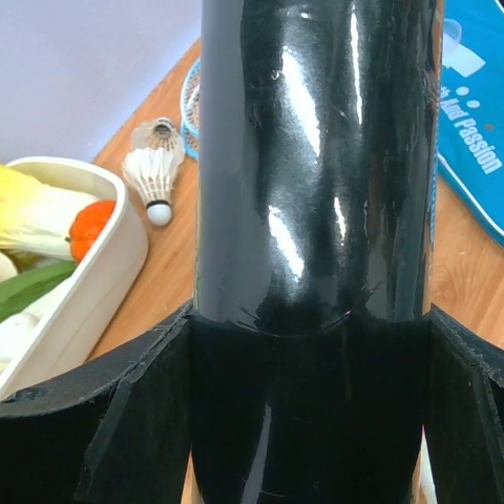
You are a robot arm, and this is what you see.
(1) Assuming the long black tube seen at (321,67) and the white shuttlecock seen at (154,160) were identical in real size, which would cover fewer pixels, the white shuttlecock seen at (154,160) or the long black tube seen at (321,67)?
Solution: The white shuttlecock
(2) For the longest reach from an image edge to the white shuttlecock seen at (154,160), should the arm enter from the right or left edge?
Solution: Right
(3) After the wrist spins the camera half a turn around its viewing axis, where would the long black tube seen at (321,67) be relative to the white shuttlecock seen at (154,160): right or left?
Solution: Left
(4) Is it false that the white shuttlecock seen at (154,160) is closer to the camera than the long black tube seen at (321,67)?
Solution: Yes
